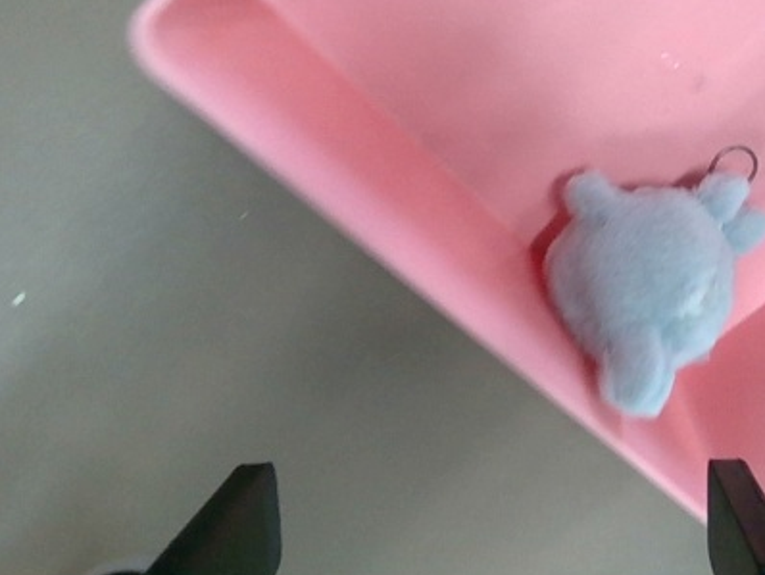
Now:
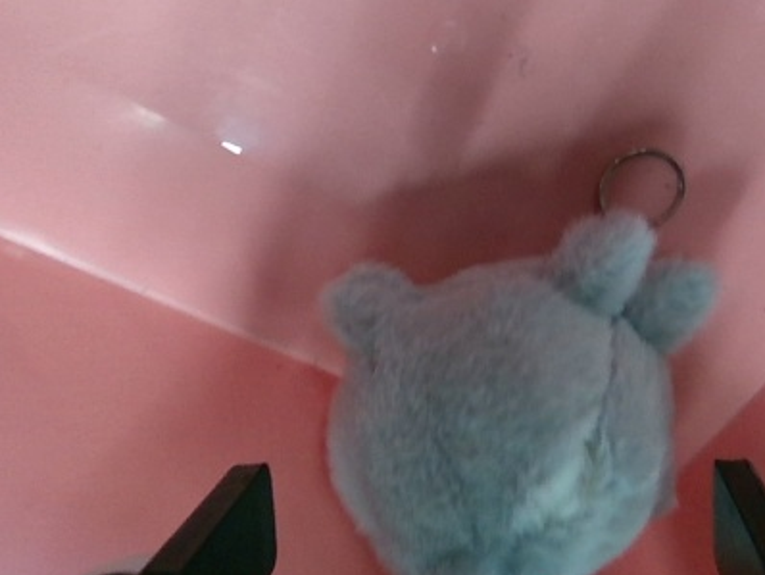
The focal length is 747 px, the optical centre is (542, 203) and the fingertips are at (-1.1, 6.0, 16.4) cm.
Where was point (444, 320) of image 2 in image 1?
[647, 206]
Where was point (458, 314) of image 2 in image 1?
[655, 204]
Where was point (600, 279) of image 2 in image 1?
[722, 205]
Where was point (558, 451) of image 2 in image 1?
[701, 279]
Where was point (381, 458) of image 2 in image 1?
[605, 269]
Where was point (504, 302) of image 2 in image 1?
[678, 204]
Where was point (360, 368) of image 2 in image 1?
[593, 223]
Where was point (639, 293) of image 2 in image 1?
[733, 219]
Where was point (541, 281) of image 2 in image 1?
[692, 198]
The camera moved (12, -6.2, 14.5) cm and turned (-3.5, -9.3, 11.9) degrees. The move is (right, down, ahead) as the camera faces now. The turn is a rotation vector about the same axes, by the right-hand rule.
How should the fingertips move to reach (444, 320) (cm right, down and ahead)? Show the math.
Match in image 1: (647, 206)
Lens distortion: small
Without the rotation = (647, 206) rotated by (3.5, 9.3, -11.9) degrees = (768, 124)
Disparity in x = 768 − 444 = 324 px
Pixels from centre = 768 − 542 = 226 px
Depth = (focal length × move right − pixels from centre × move ahead) ÷ disparity = (747 × 12 − 226 × 14.5) ÷ 324 = (8964 − 3277) ÷ 324 = 5687 ÷ 324 = 17.6 cm
Right of the camera = (x − centre x) × depth ÷ focal length = (444 − 542) × 17.6 ÷ 747 = -2.3 cm
Down from the camera = (y − centre y) × depth ÷ focal length = (320 − 203) × 17.6 ÷ 747 = 2.8 cm
From the fingertips = (right, down, depth) − fingertips = (-2.3, 2.8, 17.6) − (-1.1, 6.0, 16.4) = (-1.2, -3.2, 1.2) cm
Between the fingers? no
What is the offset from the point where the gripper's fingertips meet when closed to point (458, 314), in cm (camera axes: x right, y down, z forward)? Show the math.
Match in image 1: (655, 204)
Lens distortion: small
Without the rotation = (655, 204) rotated by (3.5, 9.3, -11.9) degrees = (776, 120)
Disparity in x = 776 − 458 = 318 px
Pixels from centre = 776 − 542 = 234 px
Depth = (focal length × move right − pixels from centre × move ahead) ÷ disparity = (747 × 12 − 234 × 14.5) ÷ 318 = (8964 − 3393) ÷ 318 = 5571 ÷ 318 = 17.5 cm
Right of the camera = (x − centre x) × depth ÷ focal length = (458 − 542) × 17.5 ÷ 747 = -2.0 cm
Down from the camera = (y − centre y) × depth ÷ focal length = (314 − 203) × 17.5 ÷ 747 = 2.6 cm
From the fingertips = (right, down, depth) − fingertips = (-2.0, 2.6, 17.5) − (-1.1, 6.0, 16.4) = (-0.9, -3.4, 1.1) cm
Between the fingers? no
